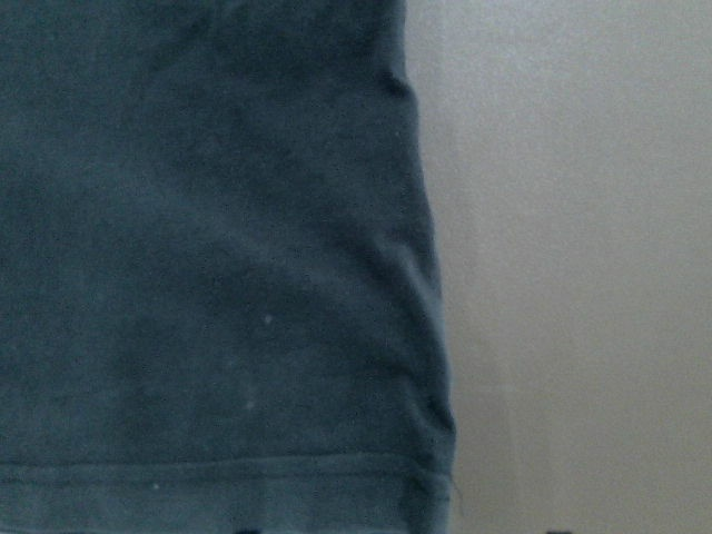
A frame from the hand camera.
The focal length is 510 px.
Give the depth of the spot at <349, 384> relative to the camera.
Options: 24 millimetres | 154 millimetres | 45 millimetres | 83 millimetres
154 millimetres
Roughly how far is the spot at <86, 416> from the spot at <454, 515> in the actual scene?
Options: 118 millimetres | 409 millimetres | 220 millimetres
118 millimetres
If I'm looking through this camera, how far away is the spot at <188, 431>?
Options: 101 millimetres | 63 millimetres | 252 millimetres | 159 millimetres
159 millimetres
Measure how far the spot at <137, 480> and the spot at <91, 414> are from each other.
Options: 56 millimetres | 12 millimetres | 5 millimetres | 26 millimetres
26 millimetres
what is distance of the spot at <91, 414> to the camera
Options: 164 millimetres | 36 millimetres | 76 millimetres | 350 millimetres
164 millimetres
